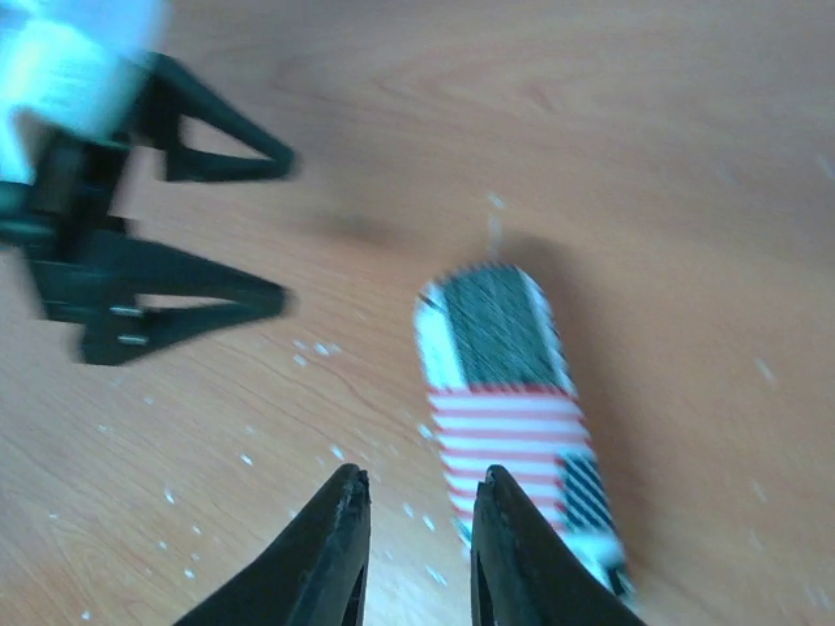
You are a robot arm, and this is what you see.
1. do i go right to grab the case? True or false?
True
2. How far forward must the end effector still travel before its fingertips draw level with the case (mm)? Reply in plain English.
The case lies ahead of the gripper tips, along the gripper axis, by 94 millimeters.
